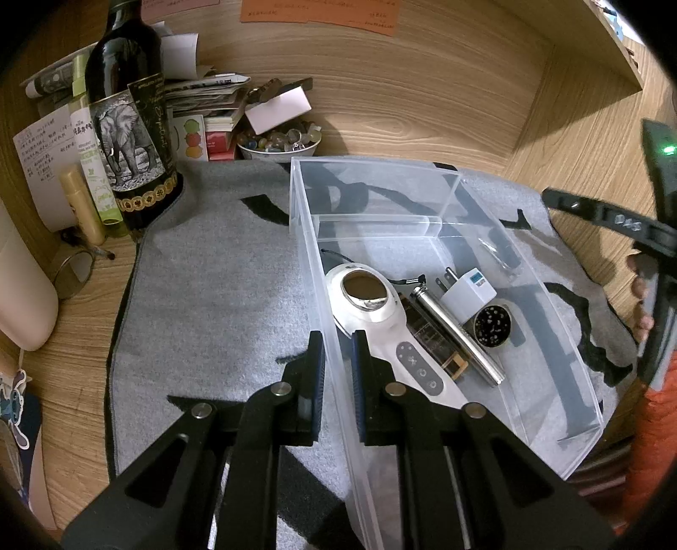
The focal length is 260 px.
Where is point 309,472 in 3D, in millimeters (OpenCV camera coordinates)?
(-17, 116, 118)

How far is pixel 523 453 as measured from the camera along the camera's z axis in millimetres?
42

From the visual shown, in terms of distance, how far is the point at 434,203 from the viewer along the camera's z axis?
0.787 feet

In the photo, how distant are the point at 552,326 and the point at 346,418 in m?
0.155

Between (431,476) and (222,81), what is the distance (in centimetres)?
31.0

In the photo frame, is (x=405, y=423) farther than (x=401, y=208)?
No

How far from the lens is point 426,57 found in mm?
270

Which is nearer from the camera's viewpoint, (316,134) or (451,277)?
(451,277)

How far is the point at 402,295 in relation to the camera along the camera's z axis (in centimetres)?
19.5

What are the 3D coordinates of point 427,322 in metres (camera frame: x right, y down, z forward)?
(0.066, 0.036, 0.182)

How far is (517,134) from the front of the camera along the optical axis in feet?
1.250

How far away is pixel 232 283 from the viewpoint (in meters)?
0.192

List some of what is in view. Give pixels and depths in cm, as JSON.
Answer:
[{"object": "bin wall", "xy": [334, 339], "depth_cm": 10.7}]

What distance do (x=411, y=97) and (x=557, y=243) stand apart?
0.342 metres

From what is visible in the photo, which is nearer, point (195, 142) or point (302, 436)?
point (302, 436)

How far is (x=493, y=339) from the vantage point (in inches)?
6.64

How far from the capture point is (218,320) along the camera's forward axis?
17.1cm

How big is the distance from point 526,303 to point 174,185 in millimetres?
316
